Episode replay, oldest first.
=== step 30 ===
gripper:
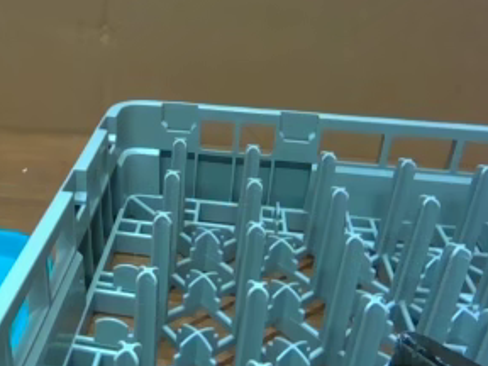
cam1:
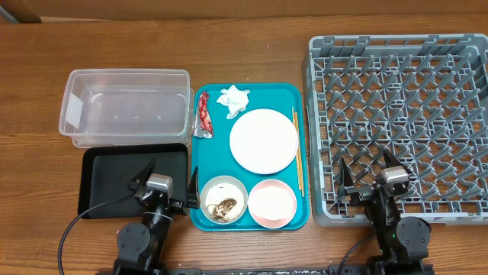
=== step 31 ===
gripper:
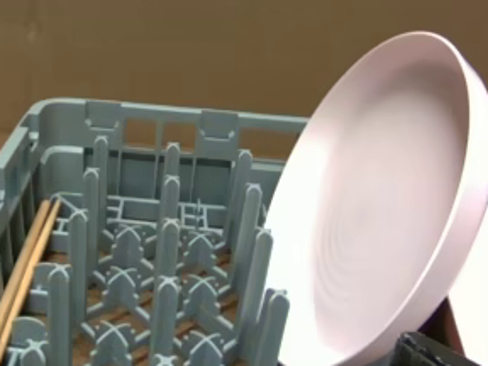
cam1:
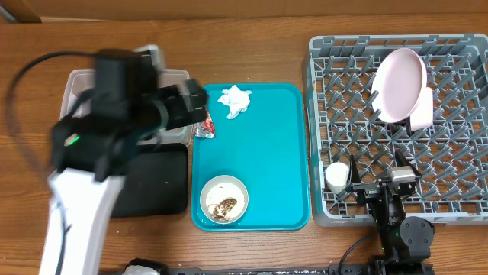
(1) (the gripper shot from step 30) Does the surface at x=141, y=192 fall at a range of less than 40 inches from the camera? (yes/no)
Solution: Yes
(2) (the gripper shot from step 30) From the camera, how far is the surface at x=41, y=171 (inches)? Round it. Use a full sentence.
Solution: The surface at x=41, y=171 sits 21 inches from the camera.
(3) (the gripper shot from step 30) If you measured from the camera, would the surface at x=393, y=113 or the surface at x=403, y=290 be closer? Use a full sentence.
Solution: From the camera's viewpoint, the closer of the surface at x=393, y=113 and the surface at x=403, y=290 is the surface at x=403, y=290.
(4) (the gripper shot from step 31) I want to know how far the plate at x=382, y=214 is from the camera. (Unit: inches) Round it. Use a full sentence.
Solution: Judging by eye, the plate at x=382, y=214 is 12 inches from the camera.
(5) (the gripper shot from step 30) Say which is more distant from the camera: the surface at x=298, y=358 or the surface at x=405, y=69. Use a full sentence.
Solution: Checking the surface at x=298, y=358 against the surface at x=405, y=69, the farther from the camera turns out to be the surface at x=405, y=69.
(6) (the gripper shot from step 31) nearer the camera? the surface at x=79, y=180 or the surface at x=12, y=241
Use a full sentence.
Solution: Looking at the surface at x=79, y=180 and the surface at x=12, y=241, what sits nearer the lens is the surface at x=12, y=241.
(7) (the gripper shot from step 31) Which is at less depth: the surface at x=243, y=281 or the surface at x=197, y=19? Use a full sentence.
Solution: Of the surface at x=243, y=281 and the surface at x=197, y=19, the lower depth value goes to the surface at x=243, y=281.
